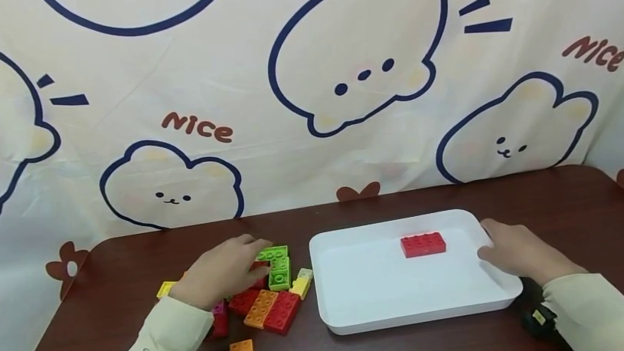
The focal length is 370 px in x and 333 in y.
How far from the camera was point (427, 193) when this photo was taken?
71.3 centimetres

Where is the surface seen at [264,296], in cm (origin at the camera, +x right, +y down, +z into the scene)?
(-7.1, 20.3, 53.7)

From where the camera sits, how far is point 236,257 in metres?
0.471

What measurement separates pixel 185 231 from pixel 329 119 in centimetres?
38.6

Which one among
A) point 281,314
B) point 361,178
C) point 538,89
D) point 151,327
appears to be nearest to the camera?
point 151,327

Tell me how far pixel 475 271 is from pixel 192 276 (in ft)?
1.312

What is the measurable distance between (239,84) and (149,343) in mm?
380

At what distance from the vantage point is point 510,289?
0.495 metres

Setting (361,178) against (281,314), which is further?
(361,178)

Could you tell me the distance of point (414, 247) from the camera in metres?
0.575

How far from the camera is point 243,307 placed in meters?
0.531

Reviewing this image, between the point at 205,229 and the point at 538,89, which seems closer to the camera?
the point at 538,89

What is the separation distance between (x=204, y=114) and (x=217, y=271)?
0.261m

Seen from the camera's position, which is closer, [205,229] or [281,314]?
[281,314]

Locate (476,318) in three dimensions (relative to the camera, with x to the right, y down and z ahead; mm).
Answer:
(224, 216, 486)

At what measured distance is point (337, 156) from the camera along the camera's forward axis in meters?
0.657

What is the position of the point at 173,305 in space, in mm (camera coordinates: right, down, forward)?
(-155, 161, 395)

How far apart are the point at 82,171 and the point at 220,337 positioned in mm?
388

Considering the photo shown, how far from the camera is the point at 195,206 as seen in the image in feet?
2.253

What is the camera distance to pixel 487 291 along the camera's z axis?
0.498m

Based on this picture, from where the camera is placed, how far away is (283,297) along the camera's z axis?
52.8 centimetres

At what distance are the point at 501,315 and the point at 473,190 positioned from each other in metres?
0.280

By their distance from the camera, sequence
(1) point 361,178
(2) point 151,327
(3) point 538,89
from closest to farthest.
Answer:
(2) point 151,327
(3) point 538,89
(1) point 361,178
